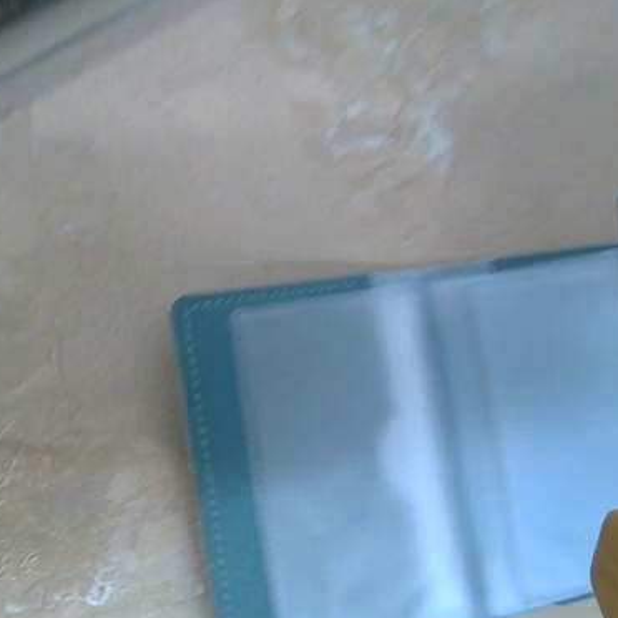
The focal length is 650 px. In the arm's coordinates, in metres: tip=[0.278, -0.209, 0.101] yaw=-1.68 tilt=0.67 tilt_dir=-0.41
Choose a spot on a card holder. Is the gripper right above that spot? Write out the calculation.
Card holder: pixel (417, 442)
Spot straight below the gripper: (200, 496)
Error right in the image ≈ 0.061 m
Error up in the image ≈ 0.013 m
Image right, in the arm's axes = (cos(yaw), sin(yaw)) = (cos(-1.68), sin(-1.68)) = (-0.109, -0.994)
Image up, in the arm's axes = (-sin(yaw), cos(yaw)) = (0.994, -0.109)
Move = error right × image right + error up × image up = 0.061 × (-0.109, -0.994) + 0.013 × (0.994, -0.109) = (0.006, -0.062) m
Target = tip + move = (0.278, -0.209) + (0.006, -0.062) = (0.284, -0.271) m
Length of the move = √(0.006² + (-0.062)²) = 0.062 m
Lined up (within 0.02 m)? 0.062 ≥ 0.02, so no
